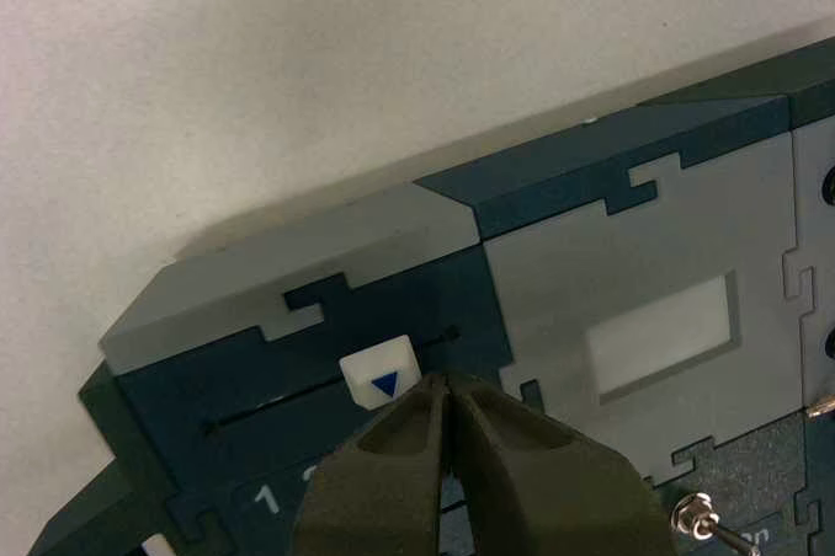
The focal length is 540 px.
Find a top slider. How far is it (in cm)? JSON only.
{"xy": [381, 374], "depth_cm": 14.3}
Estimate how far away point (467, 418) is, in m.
0.111
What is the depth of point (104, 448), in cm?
22.3
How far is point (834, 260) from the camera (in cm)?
17.2
